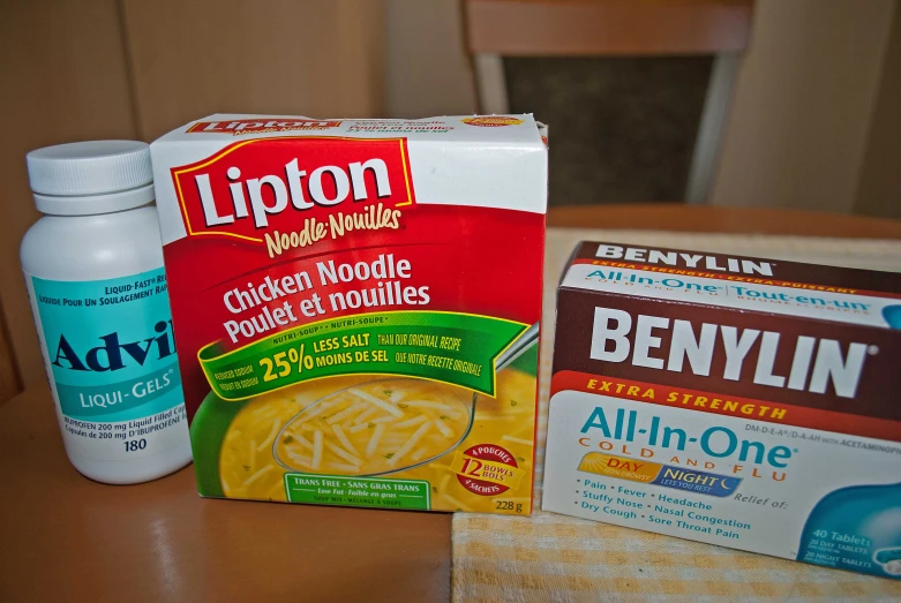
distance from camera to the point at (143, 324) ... 372 mm.
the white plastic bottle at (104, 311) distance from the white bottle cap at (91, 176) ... 50 mm.
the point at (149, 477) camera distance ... 394 mm.
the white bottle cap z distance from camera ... 350 mm.
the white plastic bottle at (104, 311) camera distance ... 363 mm.
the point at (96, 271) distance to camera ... 358 mm.
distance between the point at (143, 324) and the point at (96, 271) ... 27 mm.
